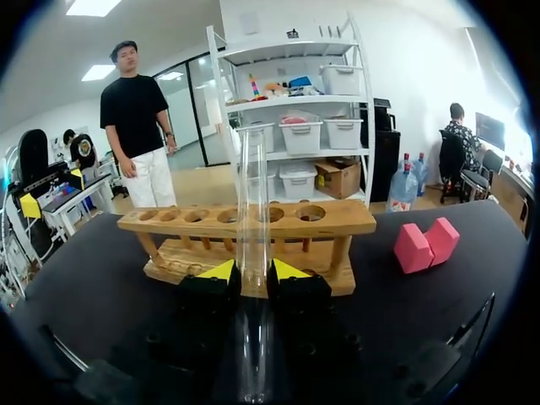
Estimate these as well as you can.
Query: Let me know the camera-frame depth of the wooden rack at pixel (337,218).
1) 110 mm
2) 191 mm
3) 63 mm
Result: 1
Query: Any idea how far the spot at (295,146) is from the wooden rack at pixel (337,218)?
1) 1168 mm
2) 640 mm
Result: 1
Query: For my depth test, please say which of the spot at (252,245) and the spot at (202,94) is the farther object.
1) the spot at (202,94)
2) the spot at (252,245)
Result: 1
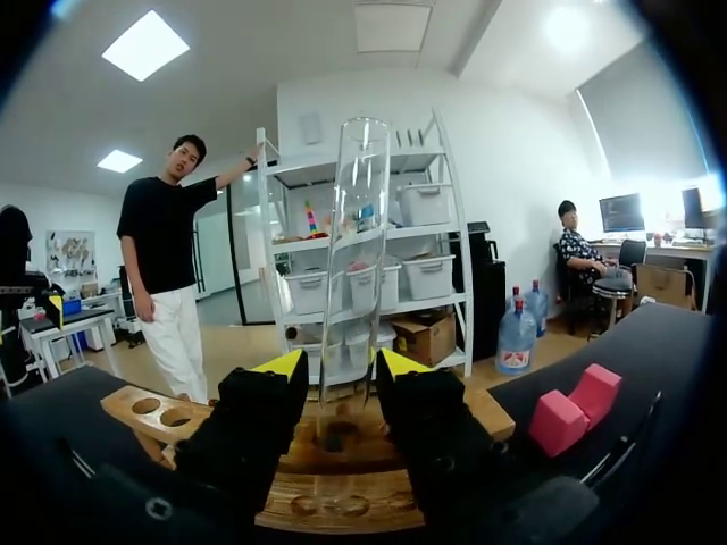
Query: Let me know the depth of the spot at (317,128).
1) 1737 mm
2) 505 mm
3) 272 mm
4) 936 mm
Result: 1
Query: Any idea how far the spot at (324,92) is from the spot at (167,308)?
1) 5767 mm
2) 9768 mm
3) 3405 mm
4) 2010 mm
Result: 4
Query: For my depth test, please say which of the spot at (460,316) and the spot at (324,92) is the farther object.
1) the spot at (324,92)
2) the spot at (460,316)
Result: 1
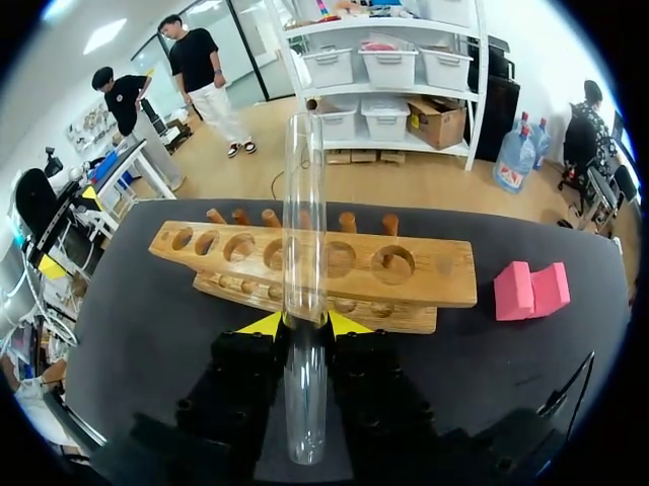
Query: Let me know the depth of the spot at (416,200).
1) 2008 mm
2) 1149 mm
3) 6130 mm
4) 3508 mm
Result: 2
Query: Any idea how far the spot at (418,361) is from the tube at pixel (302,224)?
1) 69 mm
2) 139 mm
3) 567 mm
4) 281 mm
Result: 2
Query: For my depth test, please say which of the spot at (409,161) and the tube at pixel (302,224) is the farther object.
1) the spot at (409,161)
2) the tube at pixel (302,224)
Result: 1
